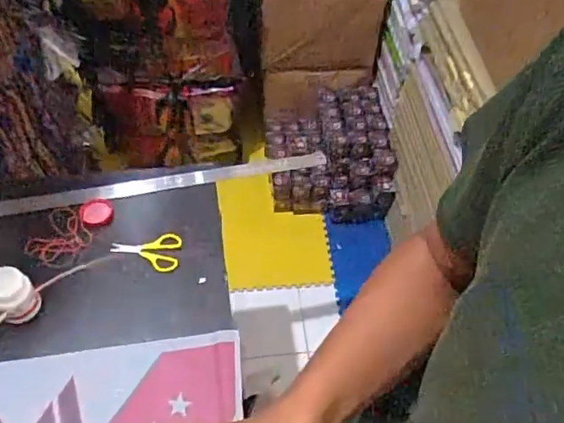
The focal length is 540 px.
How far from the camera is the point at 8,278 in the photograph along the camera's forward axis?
0.77 m

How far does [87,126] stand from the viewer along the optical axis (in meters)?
1.67

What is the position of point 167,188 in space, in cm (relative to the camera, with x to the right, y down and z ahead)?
(-21.0, -4.3, 97.9)

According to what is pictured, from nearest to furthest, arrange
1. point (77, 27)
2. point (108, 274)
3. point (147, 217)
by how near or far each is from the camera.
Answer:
1. point (108, 274)
2. point (147, 217)
3. point (77, 27)

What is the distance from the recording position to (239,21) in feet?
4.98

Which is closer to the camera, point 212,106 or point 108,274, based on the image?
point 108,274

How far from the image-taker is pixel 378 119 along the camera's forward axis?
1.70 m

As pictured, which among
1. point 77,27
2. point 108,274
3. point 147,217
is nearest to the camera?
point 108,274

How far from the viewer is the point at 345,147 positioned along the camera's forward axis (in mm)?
1708

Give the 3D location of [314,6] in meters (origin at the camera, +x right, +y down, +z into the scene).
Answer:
(0.088, -0.551, 1.440)

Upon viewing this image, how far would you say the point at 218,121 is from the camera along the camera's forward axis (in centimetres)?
169.7

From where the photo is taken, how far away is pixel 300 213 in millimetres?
1798

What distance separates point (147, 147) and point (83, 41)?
1.580 feet

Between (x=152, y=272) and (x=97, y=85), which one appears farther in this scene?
(x=97, y=85)

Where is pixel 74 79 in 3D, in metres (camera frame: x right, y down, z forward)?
(-0.579, -0.369, 1.493)

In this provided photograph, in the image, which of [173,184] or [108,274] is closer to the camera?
[108,274]

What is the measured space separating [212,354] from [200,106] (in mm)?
983

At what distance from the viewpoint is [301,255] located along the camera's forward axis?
186.7cm

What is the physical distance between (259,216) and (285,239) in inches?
5.46

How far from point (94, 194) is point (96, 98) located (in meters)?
0.74

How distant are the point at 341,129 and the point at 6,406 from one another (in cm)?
123.9

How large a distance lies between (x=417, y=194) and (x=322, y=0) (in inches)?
23.22

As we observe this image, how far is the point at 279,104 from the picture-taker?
1841 mm
